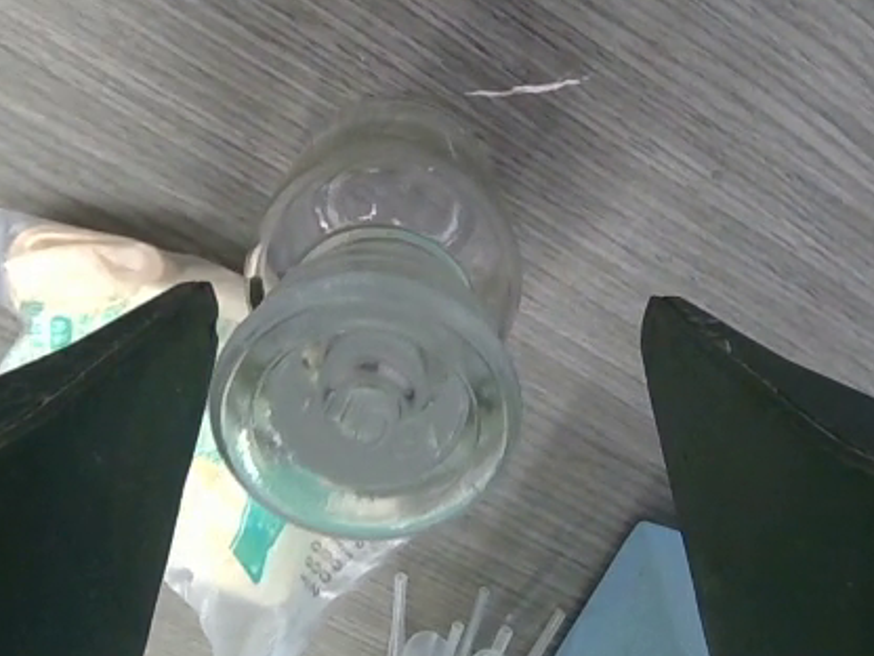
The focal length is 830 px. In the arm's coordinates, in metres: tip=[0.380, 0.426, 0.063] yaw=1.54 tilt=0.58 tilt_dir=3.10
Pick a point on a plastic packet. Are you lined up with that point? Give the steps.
Plastic packet: at (261, 579)
Spot straight below the gripper: (424, 310)
Error right in the image: about -0.036 m
Error up in the image: about -0.070 m
Image right, in the arm's axes = (cos(yaw), sin(yaw)) = (cos(1.54), sin(1.54)) = (0.031, 1.000)
Image up, in the arm's axes = (-sin(yaw), cos(yaw)) = (-1.000, 0.031)
Move = error right * image right + error up * image up = -0.036 * (0.031, 1.000) + (-0.070) * (-1.000, 0.031) = (0.069, -0.038) m
New position = tip + move = (0.380, 0.426) + (0.069, -0.038) = (0.449, 0.388) m
Distance to move = sqrt(0.069^2 + (-0.038)^2) = 0.079 m
Lined up (within 0.02 m)? 0.079 >= 0.02, so no
